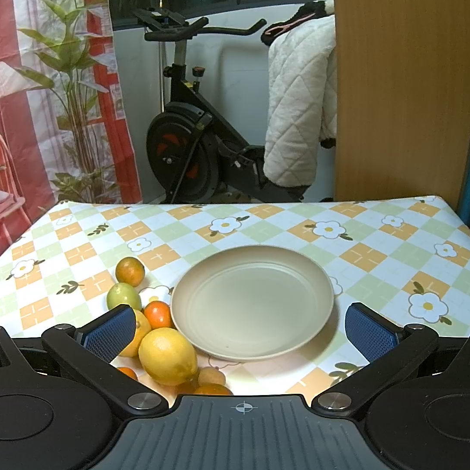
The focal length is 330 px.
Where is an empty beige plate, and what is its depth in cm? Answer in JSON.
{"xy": [252, 309], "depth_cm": 39.5}
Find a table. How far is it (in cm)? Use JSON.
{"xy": [385, 239], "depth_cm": 49.4}
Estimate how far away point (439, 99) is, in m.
0.52
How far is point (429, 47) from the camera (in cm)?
48.0
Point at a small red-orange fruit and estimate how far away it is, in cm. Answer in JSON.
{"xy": [157, 314], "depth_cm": 36.3}
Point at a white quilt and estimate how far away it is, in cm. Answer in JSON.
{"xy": [298, 109], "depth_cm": 83.7}
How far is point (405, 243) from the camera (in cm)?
48.0
